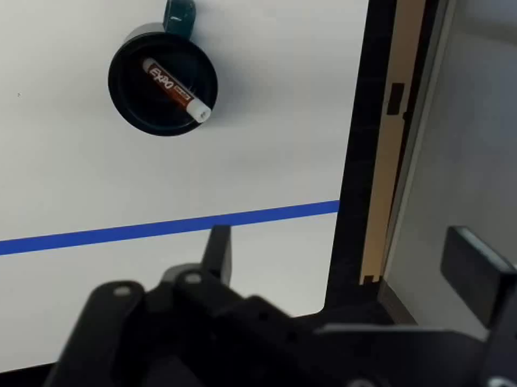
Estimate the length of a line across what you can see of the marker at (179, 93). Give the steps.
Physical size ≈ 9.2 cm
Opposite edges: (144, 61), (207, 119)
Size in the image = √((207 - 144)² + (119 - 61)²) = 86 px
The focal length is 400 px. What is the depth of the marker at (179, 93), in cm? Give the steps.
Depth = focal length · physical size / size in the image = 400 · 9.2 / 86 = 42.8 cm
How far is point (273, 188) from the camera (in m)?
0.59
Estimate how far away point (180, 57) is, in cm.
43.9
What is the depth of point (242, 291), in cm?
68.8
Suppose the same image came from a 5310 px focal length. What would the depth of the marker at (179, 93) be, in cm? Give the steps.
Depth = focal length · physical size / size in the image = 5310 · 9.2 / 86 = 568.0 cm
